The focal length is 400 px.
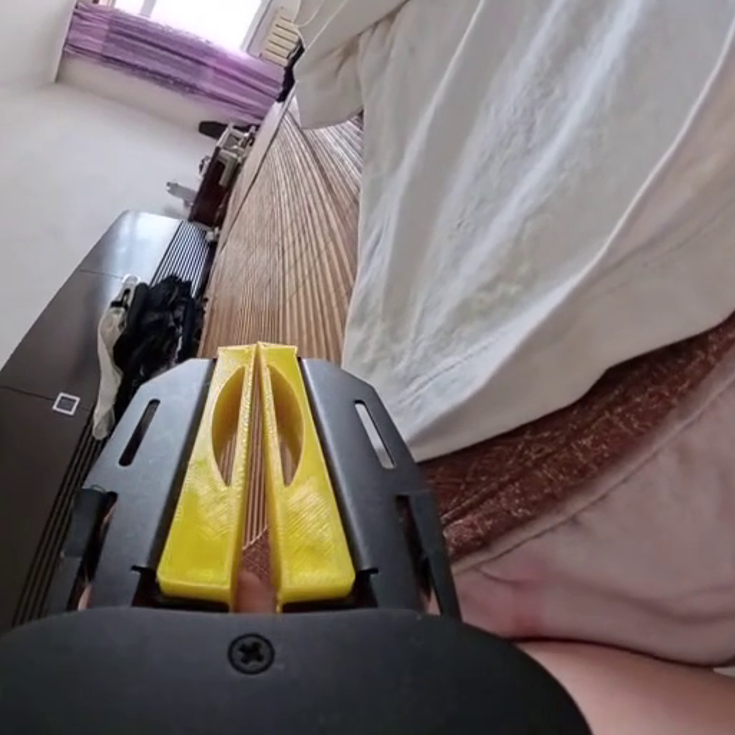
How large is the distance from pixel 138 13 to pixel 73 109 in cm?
132.1

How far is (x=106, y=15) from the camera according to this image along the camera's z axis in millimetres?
2452

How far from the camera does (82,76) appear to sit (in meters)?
2.817

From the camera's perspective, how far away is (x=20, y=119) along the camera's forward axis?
6.634 feet

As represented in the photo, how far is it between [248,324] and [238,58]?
4047mm

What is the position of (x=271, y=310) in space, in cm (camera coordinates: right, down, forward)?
(-12.2, -7.4, 50.7)

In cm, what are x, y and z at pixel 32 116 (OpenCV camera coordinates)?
(-262.0, -213.0, 213.1)

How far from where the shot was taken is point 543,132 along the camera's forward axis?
170mm

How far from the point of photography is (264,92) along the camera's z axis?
11.289 ft

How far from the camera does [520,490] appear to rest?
13.5 cm

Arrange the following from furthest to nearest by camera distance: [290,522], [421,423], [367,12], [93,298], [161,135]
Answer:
[161,135]
[93,298]
[367,12]
[421,423]
[290,522]

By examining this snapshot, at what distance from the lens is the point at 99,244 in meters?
1.777

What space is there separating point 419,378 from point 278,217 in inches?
21.94

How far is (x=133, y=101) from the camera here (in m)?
3.172

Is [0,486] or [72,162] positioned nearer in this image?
[0,486]

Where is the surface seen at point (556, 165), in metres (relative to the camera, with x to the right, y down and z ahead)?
(0.087, -0.083, 0.158)

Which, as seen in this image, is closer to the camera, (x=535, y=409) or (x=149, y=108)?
(x=535, y=409)

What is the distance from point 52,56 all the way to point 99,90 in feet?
2.171

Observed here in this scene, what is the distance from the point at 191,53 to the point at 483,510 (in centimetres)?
454.4

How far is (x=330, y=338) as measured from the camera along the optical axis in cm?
31.9

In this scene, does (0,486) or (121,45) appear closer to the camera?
(0,486)

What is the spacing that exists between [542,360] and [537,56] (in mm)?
174

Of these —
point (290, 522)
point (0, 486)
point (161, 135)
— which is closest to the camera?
point (290, 522)
